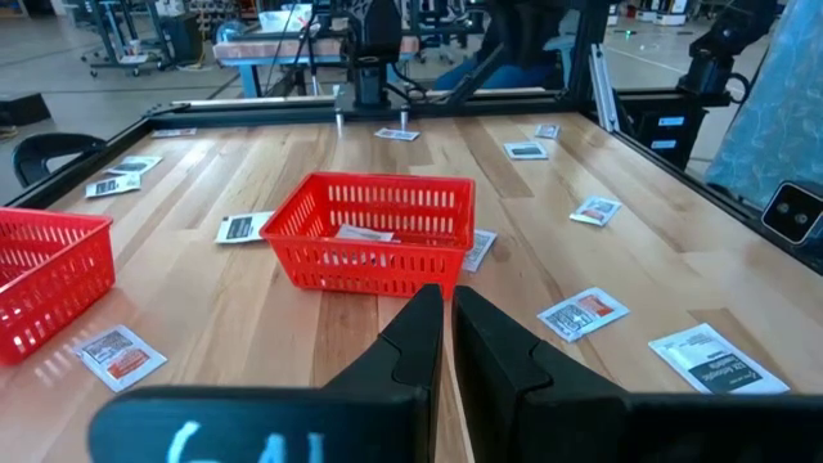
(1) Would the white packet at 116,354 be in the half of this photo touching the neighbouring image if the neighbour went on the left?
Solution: Yes.
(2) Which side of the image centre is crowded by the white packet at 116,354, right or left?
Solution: Left.
